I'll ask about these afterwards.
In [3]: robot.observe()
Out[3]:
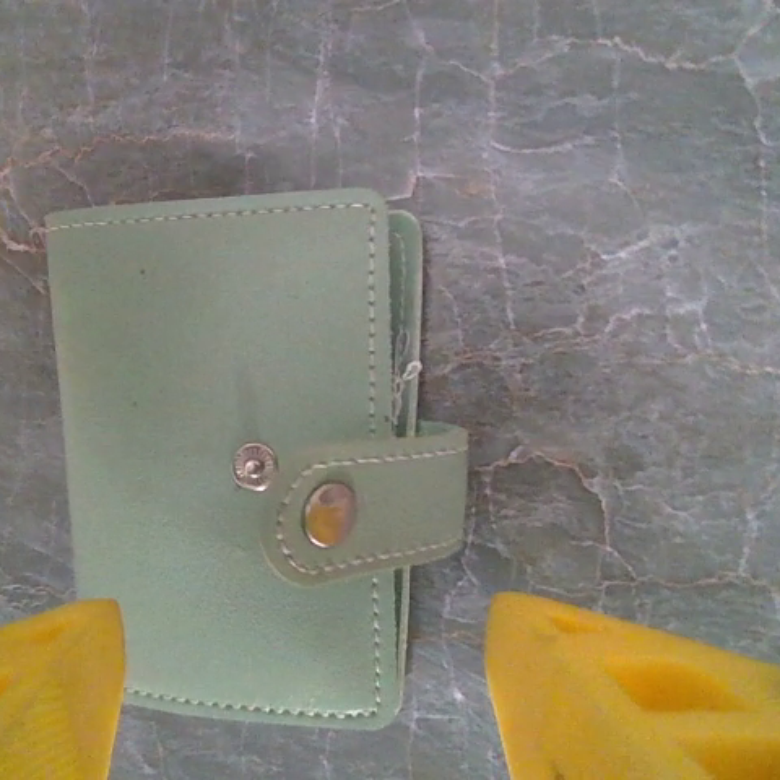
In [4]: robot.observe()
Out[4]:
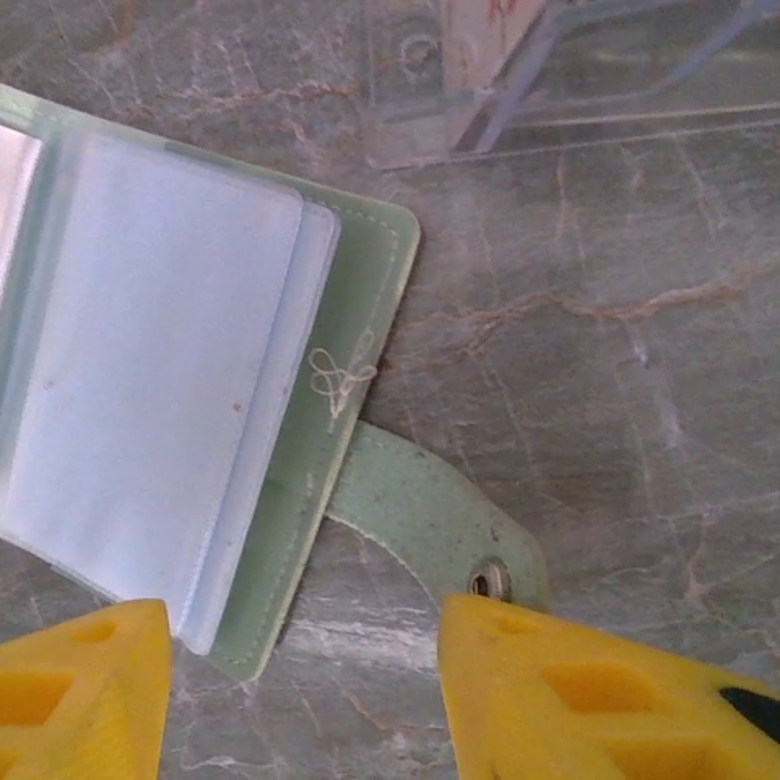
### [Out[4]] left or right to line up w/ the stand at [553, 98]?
right

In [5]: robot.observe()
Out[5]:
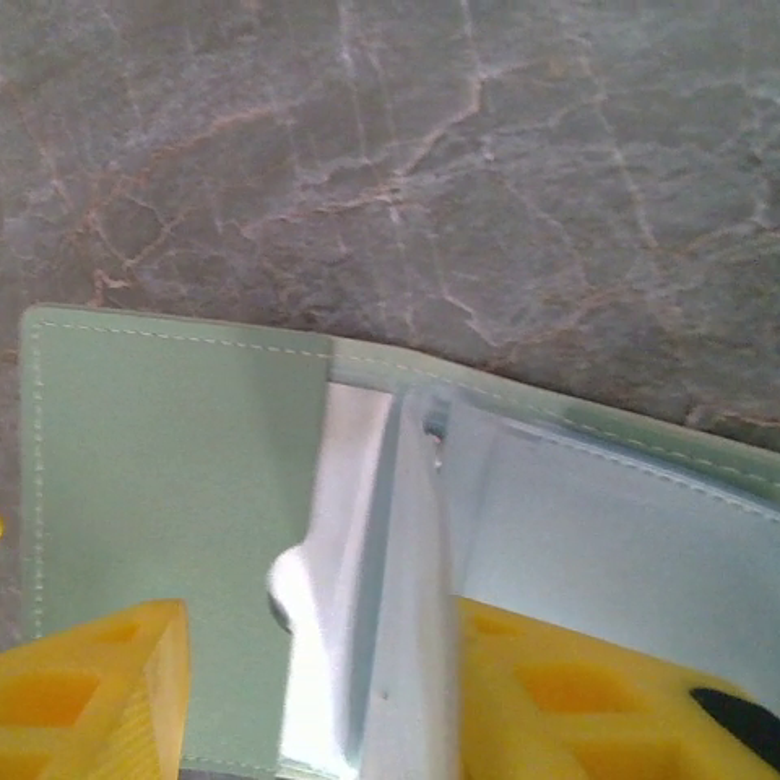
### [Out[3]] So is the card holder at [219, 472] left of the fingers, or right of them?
left

